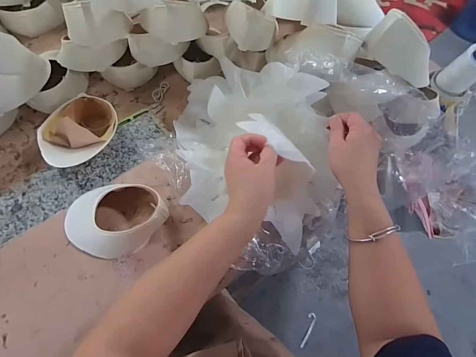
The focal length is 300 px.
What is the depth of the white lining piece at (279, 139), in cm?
41.7
